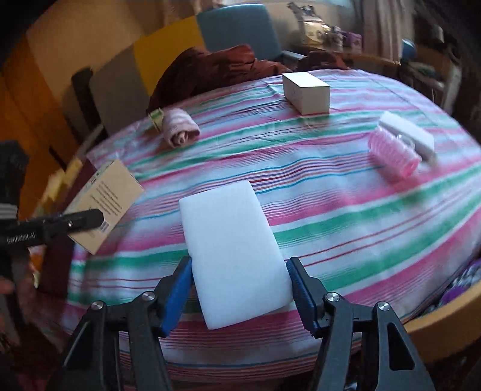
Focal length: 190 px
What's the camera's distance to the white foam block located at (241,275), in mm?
104 mm.
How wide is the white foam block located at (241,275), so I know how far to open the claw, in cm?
5 cm.
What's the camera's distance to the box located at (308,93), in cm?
22 cm.
